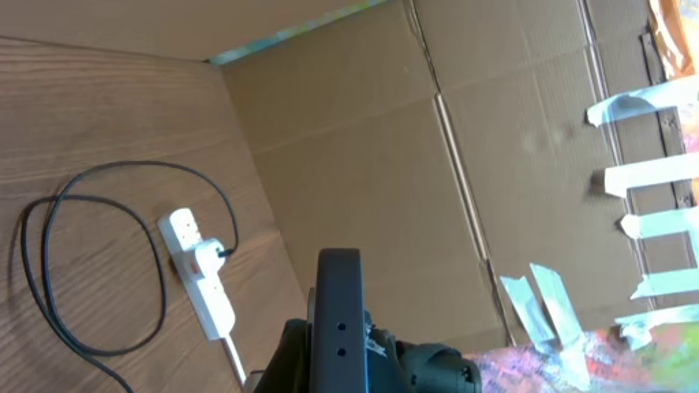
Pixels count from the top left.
At what distance from the camera does the charger seen at (26, 251) appear?
Options: 1.079m | 0.439m | 0.688m | 1.691m
0.439m
Depth to the socket seen at (201, 284), please.
Options: 0.303m | 1.448m | 0.662m | 3.166m
0.662m
i need the depth for the cardboard wall seen at (355, 135)
Options: 0.540m | 0.965m
0.965m
When you look at this picture and think about how far things are from the camera, which would you say is nearer, the phone seen at (340, 340) or the surface at (171, 179)?
Options: the surface at (171, 179) | the phone seen at (340, 340)
the phone seen at (340, 340)
Work out how far the surface at (453, 232) is from the camera's viewpoint.
Options: 0.621m | 0.975m
0.975m
